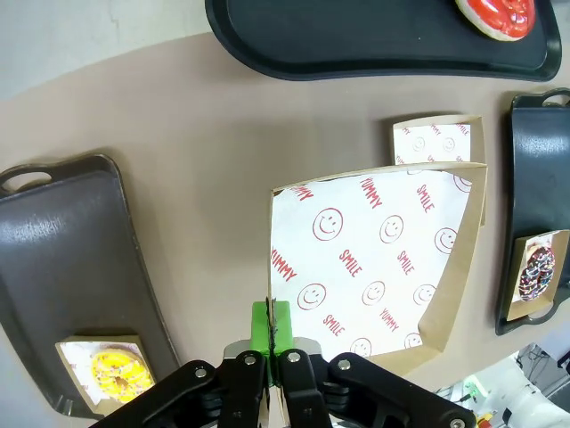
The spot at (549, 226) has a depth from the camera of 42.6 cm.
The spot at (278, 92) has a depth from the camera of 32.9 cm.
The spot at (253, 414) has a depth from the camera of 7.5 cm.
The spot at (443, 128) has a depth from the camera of 35.5 cm.
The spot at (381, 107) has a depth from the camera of 34.5 cm.
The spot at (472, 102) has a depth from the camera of 35.5 cm.
